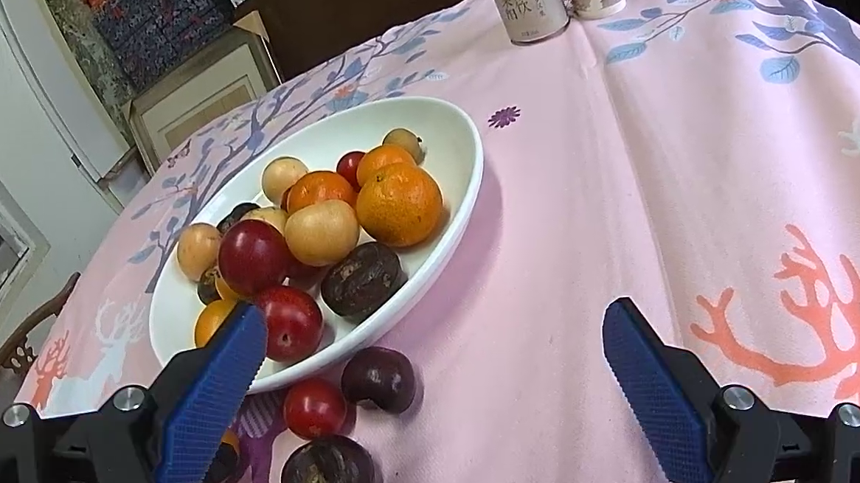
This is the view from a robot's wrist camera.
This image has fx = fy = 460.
With the plate at [448, 131] as reference, camera depth of the dark wrinkled fruit at [329, 477]: closer.
In terms of distance from the viewer, the plate at [448, 131] is, compared with the red fruit at [316, 407], farther.
Toward the red fruit at [316, 407], the plate at [448, 131] must move in the image in this vertical direction: down.
The side of the image the plate at [448, 131] must move toward to reach the red fruit at [316, 407] is the left.
toward the dark wrinkled fruit at [329, 477], the camera-relative depth direction for the orange fruit at [398, 204]: closer
